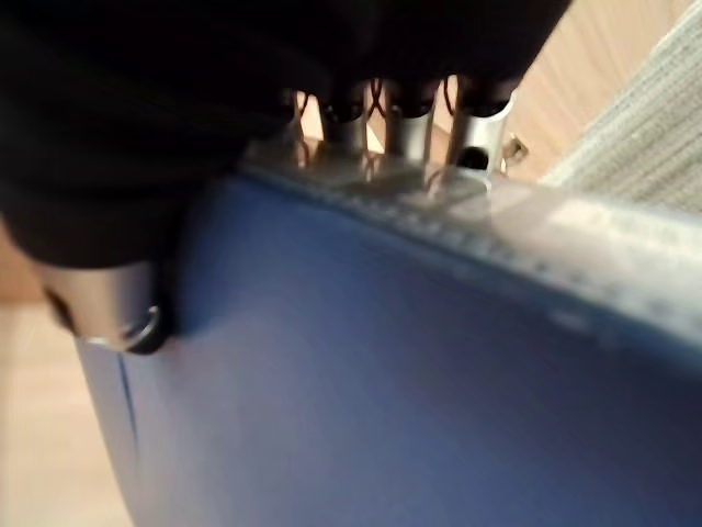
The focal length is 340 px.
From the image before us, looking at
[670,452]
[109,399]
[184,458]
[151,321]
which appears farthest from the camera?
[109,399]

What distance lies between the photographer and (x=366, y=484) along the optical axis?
0.204 feet

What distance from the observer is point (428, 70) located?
0.222 ft

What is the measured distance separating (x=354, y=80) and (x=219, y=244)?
0.04 metres

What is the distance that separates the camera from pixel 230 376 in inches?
3.16

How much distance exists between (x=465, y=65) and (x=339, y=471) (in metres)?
0.08

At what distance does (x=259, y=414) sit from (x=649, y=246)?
0.07m

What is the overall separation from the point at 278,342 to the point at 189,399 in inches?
1.81

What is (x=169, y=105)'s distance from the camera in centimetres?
5.2

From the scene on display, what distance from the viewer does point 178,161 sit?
60 mm

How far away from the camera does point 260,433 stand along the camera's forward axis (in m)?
0.08

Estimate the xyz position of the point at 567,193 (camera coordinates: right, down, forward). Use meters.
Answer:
(0.042, -0.015, 0.062)

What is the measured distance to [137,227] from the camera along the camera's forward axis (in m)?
0.07

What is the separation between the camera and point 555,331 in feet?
0.13

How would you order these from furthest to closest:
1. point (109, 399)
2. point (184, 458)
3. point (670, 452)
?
point (109, 399) > point (184, 458) > point (670, 452)

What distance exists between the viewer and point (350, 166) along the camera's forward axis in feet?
0.22

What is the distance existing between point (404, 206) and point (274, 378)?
4.3 cm

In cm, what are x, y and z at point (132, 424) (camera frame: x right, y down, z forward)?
(-7.4, 5.3, 12.8)

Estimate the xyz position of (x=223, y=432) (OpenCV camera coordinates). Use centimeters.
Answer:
(-2.9, 3.9, 8.9)

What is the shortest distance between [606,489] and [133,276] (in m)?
0.09

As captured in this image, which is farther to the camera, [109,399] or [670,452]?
[109,399]

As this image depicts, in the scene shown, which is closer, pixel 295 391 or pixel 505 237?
pixel 505 237

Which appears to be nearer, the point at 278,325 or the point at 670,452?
the point at 670,452
